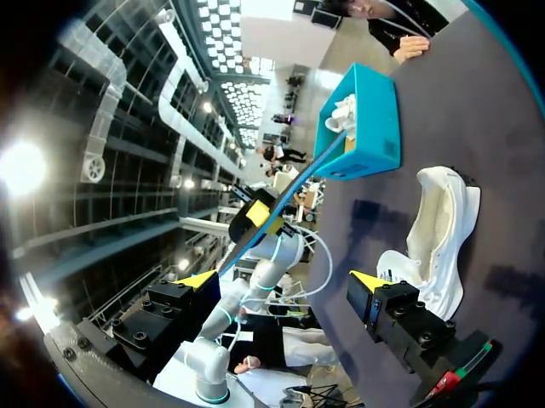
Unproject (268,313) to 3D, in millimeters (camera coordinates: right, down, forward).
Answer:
(-310, 2030, 3062)

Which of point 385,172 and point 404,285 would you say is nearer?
point 404,285

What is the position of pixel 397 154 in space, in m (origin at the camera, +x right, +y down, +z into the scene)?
(0.284, -0.138, 0.373)

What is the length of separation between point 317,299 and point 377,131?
0.766 meters

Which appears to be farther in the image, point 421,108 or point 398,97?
point 398,97

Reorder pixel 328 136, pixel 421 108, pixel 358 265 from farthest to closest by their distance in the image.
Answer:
pixel 328 136, pixel 358 265, pixel 421 108

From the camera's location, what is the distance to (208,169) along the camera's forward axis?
7.366 metres

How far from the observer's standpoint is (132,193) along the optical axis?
362.6cm

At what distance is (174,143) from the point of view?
5.099 m

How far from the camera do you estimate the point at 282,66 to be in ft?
16.877

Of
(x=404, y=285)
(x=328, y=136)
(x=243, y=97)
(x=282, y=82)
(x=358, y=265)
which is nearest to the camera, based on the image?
(x=404, y=285)

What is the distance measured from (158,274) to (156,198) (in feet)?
8.882

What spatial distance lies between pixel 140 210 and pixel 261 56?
6.283 meters

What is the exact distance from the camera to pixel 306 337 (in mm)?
1091

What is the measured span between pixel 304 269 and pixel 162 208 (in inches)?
203.78

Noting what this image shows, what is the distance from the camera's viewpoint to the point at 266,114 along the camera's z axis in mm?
6785

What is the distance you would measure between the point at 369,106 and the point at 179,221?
717.1 centimetres

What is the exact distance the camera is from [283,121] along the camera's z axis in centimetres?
673.9

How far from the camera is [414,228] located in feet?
0.706

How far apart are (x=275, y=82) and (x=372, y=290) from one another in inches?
307.37

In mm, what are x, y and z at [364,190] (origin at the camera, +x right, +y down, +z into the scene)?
(264, -60, 548)

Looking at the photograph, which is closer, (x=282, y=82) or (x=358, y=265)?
(x=358, y=265)

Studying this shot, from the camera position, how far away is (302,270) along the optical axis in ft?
12.554
